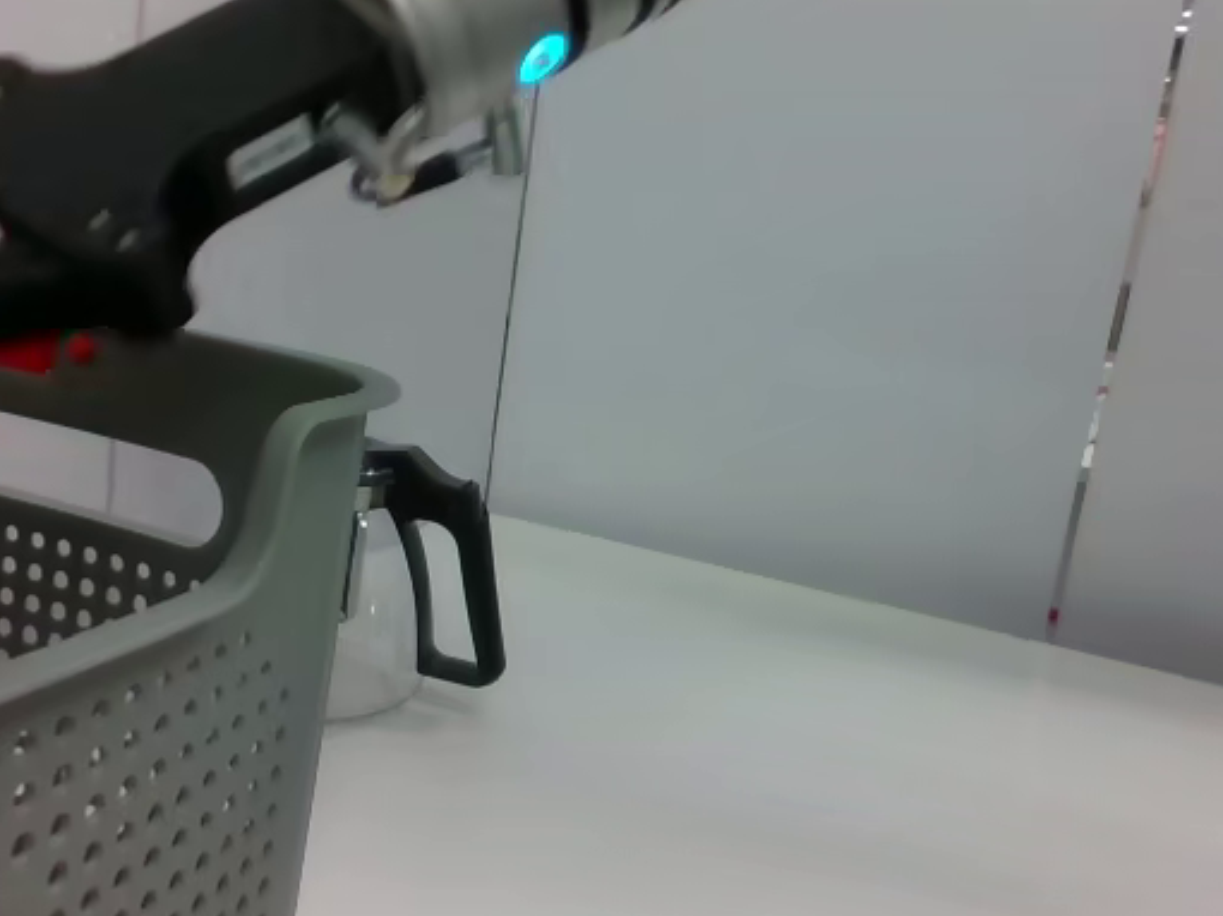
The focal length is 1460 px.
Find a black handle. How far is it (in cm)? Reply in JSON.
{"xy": [420, 492], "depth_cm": 63.3}
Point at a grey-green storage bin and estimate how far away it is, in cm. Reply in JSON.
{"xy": [53, 828], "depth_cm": 28.3}
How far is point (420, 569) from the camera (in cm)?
65.7
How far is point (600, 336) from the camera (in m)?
1.009
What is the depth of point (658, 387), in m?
1.002
